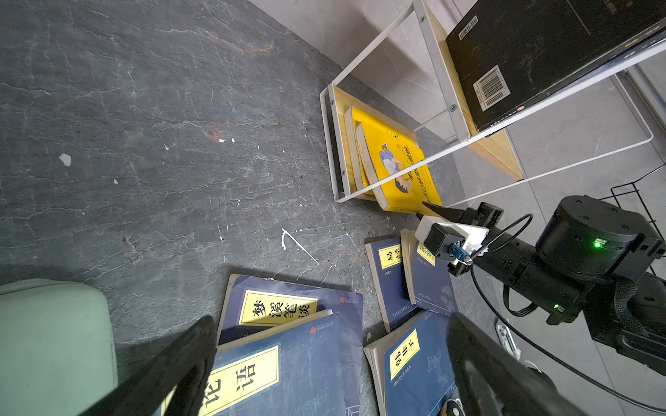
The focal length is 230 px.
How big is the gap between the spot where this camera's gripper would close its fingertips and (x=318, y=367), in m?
0.195

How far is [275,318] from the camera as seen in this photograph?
0.244m

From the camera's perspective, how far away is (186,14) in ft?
1.003

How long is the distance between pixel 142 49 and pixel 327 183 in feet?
0.884

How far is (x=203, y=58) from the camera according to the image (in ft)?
0.991

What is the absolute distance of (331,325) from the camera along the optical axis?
0.862 feet

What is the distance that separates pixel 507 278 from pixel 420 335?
16.5 cm

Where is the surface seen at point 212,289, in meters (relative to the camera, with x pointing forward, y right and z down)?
(0.227, -0.117, 0.084)

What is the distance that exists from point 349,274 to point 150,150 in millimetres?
281

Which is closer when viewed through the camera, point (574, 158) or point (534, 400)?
point (534, 400)

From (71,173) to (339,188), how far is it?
0.303 m

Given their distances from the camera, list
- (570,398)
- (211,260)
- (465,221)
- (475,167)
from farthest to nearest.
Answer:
(475,167) → (570,398) → (465,221) → (211,260)

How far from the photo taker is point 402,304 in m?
0.396

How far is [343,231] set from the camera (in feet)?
1.214

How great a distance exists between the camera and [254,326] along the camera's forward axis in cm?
23.0

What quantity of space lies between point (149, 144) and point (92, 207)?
0.072 meters

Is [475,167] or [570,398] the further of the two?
[475,167]

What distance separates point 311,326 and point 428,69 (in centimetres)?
62.9

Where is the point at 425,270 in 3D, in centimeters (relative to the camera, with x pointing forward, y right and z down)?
(44.6, 17.7, 13.1)

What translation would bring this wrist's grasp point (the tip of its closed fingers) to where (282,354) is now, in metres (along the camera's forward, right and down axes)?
(0.130, -0.048, 0.091)

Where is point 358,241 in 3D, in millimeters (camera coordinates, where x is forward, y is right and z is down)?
(387, 43, 68)

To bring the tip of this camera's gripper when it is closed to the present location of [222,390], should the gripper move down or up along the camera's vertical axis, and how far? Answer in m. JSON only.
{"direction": "down", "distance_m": 0.097}

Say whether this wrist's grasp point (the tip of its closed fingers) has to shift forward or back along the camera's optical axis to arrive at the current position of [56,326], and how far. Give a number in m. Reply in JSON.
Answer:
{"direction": "forward", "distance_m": 0.046}

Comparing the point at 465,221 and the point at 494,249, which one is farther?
the point at 465,221

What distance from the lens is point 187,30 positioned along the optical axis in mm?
298

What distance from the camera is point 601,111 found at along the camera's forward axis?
2.178 ft

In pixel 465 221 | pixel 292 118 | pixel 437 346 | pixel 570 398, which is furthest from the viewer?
pixel 570 398
